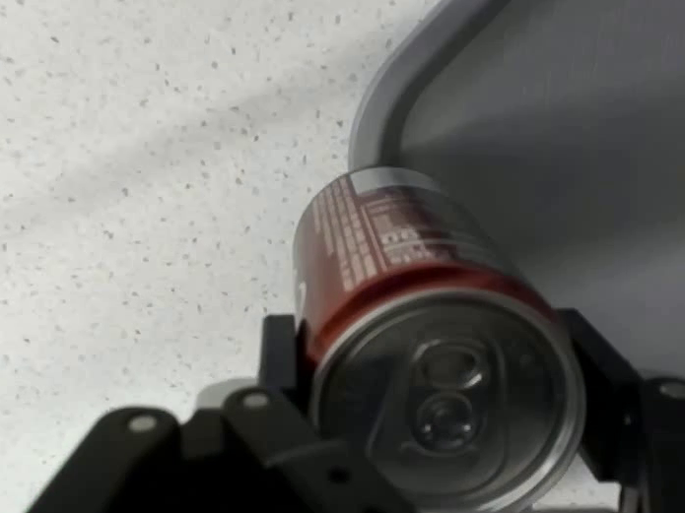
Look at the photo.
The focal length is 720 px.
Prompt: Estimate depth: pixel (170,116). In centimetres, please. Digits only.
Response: 26.9

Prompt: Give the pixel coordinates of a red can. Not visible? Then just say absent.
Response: (381,234)

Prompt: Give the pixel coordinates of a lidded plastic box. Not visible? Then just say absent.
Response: absent

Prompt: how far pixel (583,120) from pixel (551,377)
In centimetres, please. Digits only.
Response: 16.0

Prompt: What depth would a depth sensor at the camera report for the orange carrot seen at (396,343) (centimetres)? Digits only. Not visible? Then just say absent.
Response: absent

